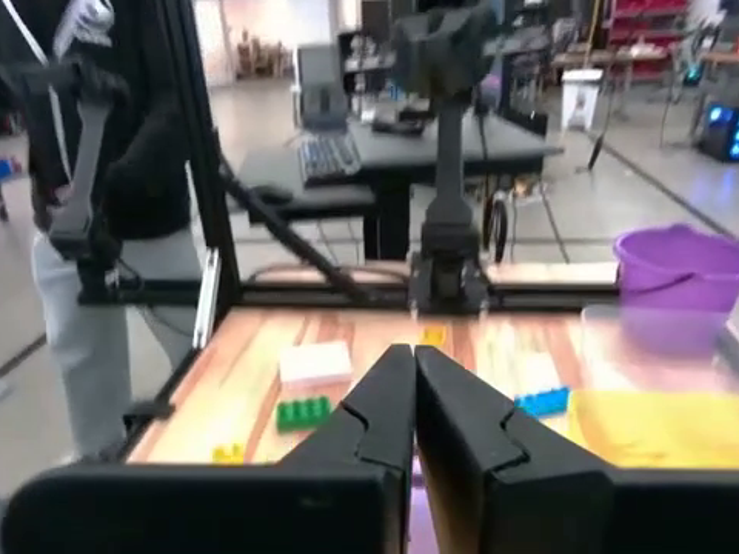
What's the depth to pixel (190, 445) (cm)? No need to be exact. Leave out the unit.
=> 56
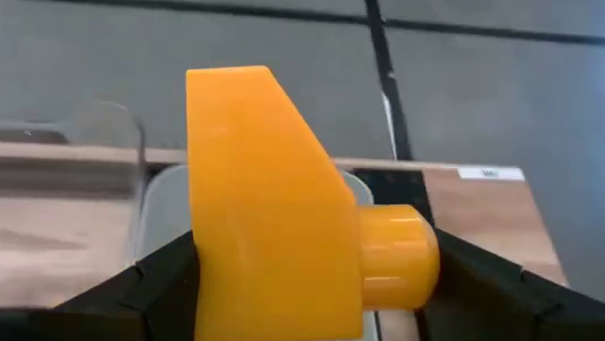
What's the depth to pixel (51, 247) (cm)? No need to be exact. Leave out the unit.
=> 26
